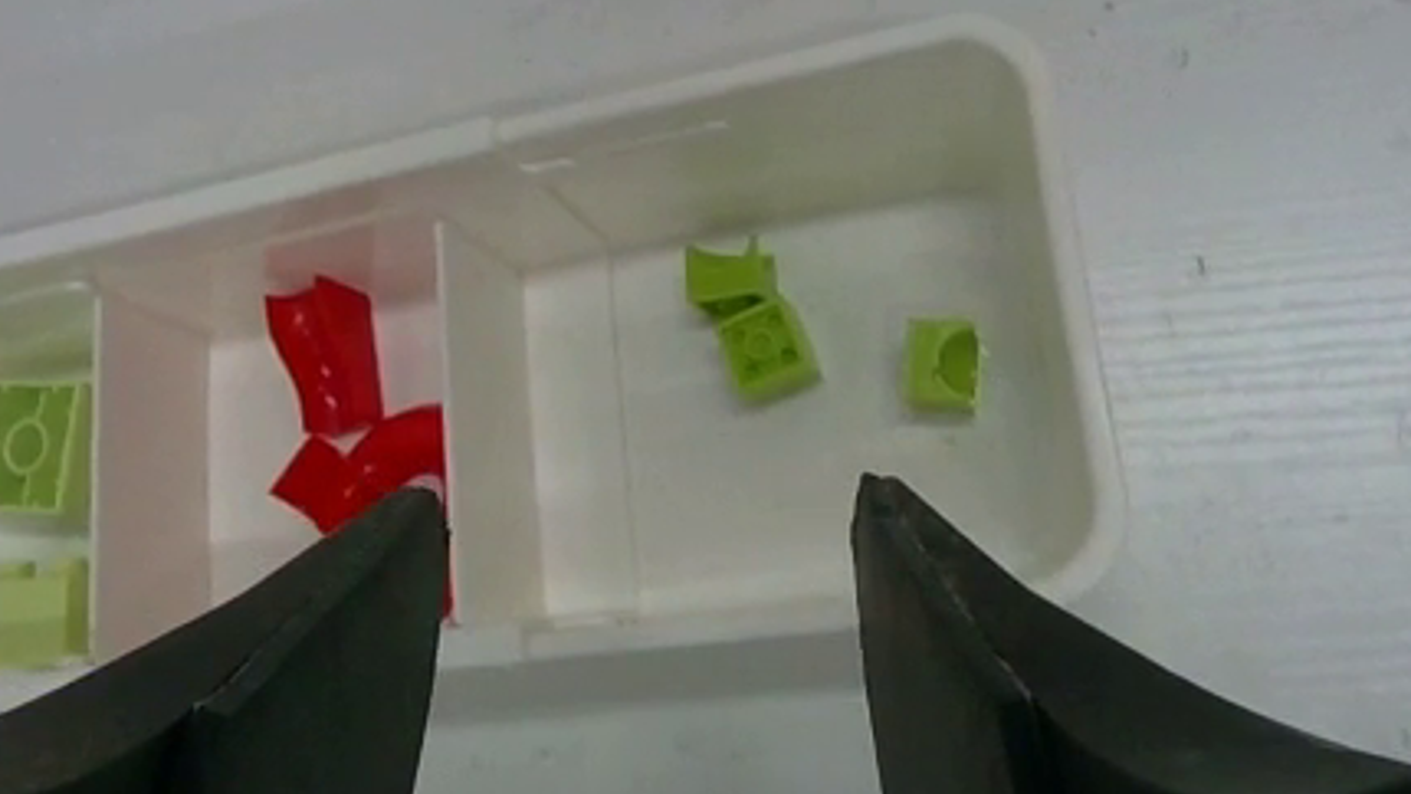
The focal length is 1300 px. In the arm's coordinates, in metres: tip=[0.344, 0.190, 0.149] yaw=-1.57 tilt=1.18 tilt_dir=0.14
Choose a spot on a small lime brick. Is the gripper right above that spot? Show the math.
Small lime brick: at (943, 359)
Going straight down, the gripper lands at: (872, 599)
Offset right in the image ≈ 0.020 m
Offset up in the image ≈ 0.043 m
Image right, in the arm's axes = (cos(yaw), sin(yaw)) = (cos(-1.57), sin(-1.57)) = (0.001, -1.000)
Image up, in the arm's axes = (-sin(yaw), cos(yaw)) = (1.000, 0.001)
Move = offset right × image right + offset up × image up = 0.020 × (0.001, -1.000) + 0.043 × (1.000, 0.001) = (0.043, -0.020) m
Target = tip + move = (0.344, 0.190) + (0.043, -0.020) = (0.387, 0.170) m
Distance to move = √(0.043² + (-0.020)²) = 0.047 m
Lined up (within 0.02 m)? 0.047 ≥ 0.02, so no
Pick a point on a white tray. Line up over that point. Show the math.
White tray: at (638, 506)
Going straight down, the gripper lands at: (872, 599)
Offset right in the image ≈ -0.049 m
Offset up in the image ≈ 0.021 m
Image right, in the arm's axes = (cos(yaw), sin(yaw)) = (cos(-1.57), sin(-1.57)) = (0.001, -1.000)
Image up, in the arm's axes = (-sin(yaw), cos(yaw)) = (1.000, 0.001)
Move = offset right × image right + offset up × image up = -0.049 × (0.001, -1.000) + 0.021 × (1.000, 0.001) = (0.021, 0.049) m
Target = tip + move = (0.344, 0.190) + (0.021, 0.049) = (0.365, 0.239) m
Distance to move = √(0.021² + 0.049²) = 0.053 m
Lined up to begin with (within 0.02 m)? 0.053 ≥ 0.02, so no
